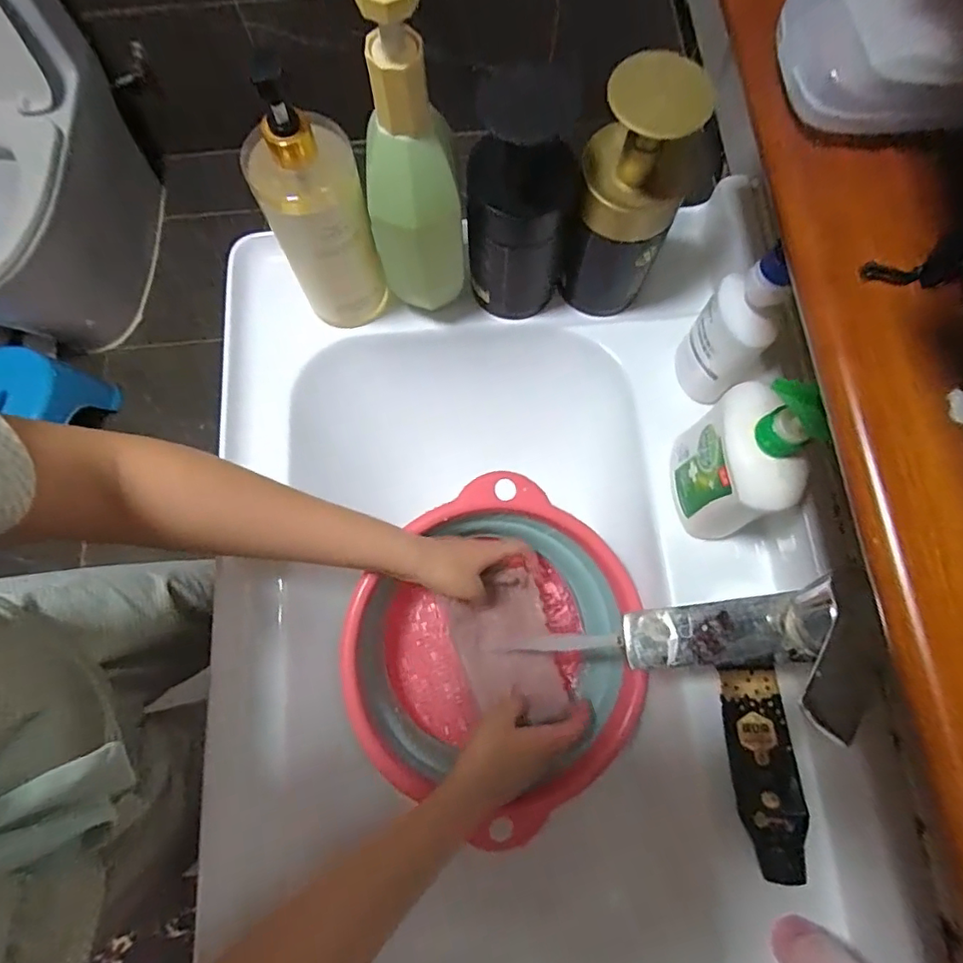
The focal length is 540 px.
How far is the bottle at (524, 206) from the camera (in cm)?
44.5
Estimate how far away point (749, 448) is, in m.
0.379
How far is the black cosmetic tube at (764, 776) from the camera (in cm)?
42.0
